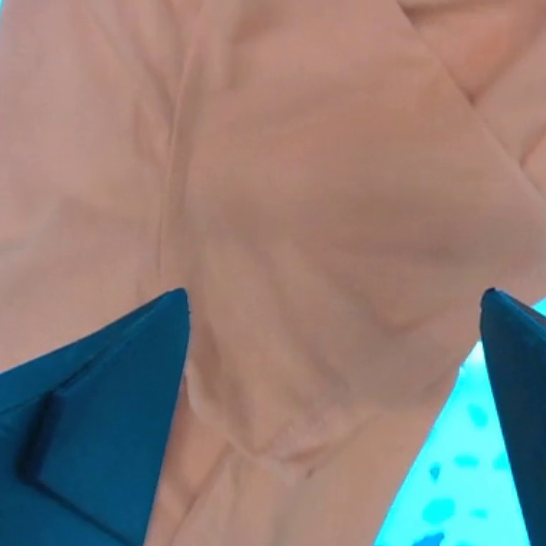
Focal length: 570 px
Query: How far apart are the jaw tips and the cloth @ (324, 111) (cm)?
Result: 10.2 centimeters
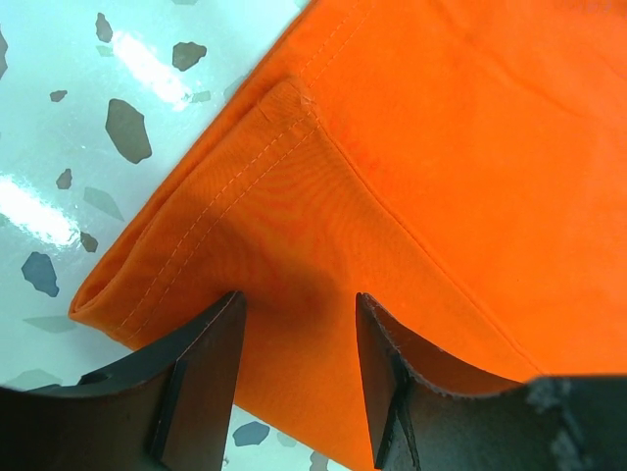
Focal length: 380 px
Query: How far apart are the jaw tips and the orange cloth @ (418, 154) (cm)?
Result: 8.2 centimeters
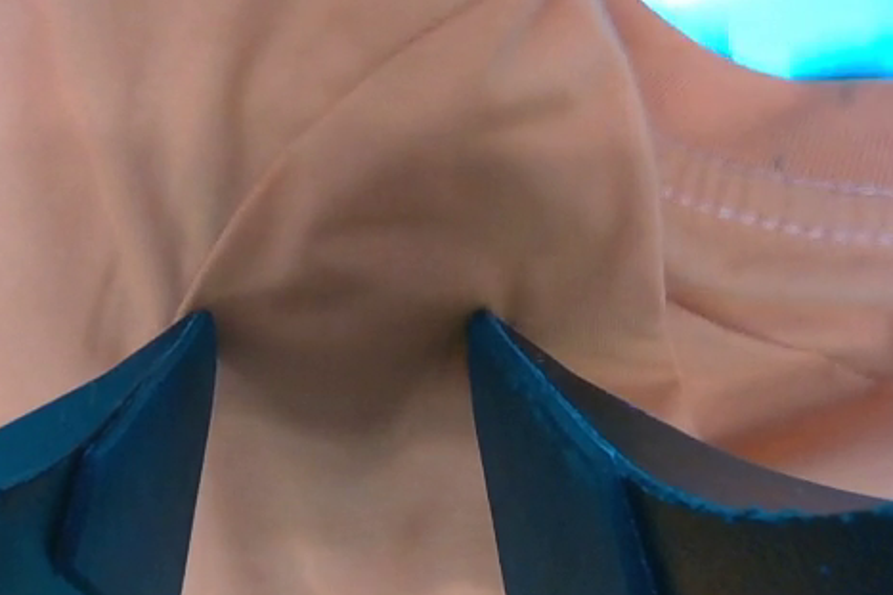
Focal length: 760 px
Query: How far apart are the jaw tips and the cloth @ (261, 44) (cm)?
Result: 5.6 centimeters
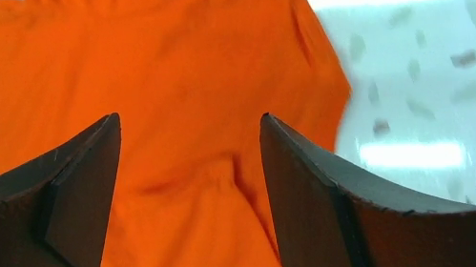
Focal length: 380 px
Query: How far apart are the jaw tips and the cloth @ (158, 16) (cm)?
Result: 15.6 centimeters
